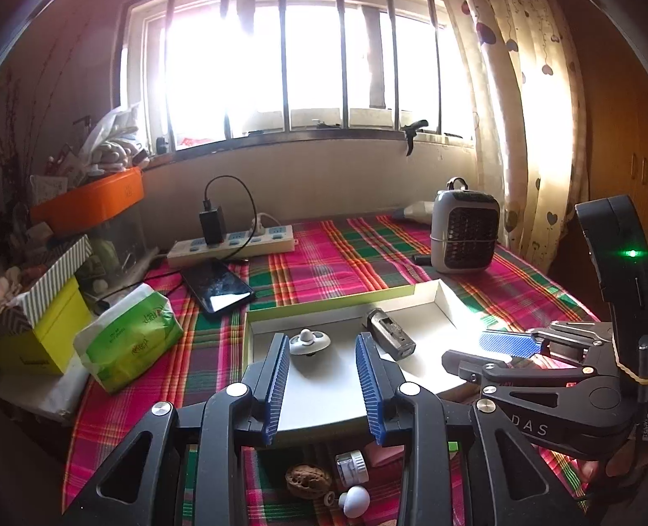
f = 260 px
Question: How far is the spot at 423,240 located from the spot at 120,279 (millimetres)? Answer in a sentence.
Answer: It's about 640 millimetres.

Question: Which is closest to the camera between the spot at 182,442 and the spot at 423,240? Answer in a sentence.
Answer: That's the spot at 182,442.

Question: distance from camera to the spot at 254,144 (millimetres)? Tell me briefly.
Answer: 530 millimetres, roughly.

